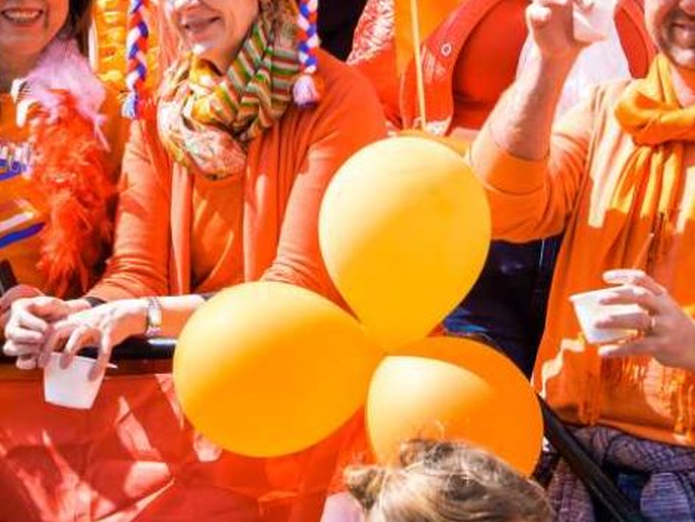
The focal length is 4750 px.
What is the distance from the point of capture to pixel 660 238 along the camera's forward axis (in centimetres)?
733

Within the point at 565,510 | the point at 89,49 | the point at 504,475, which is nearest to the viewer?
the point at 504,475

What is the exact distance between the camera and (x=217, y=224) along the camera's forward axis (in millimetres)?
7574

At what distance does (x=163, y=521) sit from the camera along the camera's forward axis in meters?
7.32

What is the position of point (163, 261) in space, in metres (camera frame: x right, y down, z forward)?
(-0.29, 0.00, 7.54)

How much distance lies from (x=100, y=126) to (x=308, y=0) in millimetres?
478

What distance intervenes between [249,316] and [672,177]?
980 mm

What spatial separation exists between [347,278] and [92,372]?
25.2 inches

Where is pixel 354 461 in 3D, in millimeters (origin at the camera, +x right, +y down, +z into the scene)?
(11, 298, 7064)

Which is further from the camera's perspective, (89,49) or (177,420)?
(89,49)

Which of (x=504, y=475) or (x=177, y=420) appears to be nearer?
(x=504, y=475)

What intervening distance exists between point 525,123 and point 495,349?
14.6 inches

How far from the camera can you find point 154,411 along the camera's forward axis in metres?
7.37

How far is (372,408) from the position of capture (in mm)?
6672

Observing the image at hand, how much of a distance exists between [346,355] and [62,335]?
0.57 m

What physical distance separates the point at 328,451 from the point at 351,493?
1012 mm

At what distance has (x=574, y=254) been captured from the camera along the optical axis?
24.6 ft

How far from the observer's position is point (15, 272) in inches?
300

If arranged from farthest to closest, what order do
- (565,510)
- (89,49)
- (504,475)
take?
1. (89,49)
2. (565,510)
3. (504,475)

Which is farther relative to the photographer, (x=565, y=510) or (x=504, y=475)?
(x=565, y=510)

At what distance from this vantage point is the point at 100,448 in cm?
739

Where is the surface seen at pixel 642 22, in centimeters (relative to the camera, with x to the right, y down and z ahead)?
(53, -42, 848)

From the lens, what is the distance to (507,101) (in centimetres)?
733
